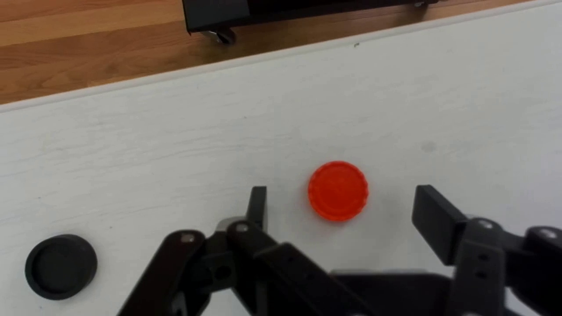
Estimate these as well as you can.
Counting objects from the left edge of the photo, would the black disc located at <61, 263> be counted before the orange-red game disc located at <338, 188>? Yes.
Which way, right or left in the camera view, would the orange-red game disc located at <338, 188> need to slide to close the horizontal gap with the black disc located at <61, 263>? Left.
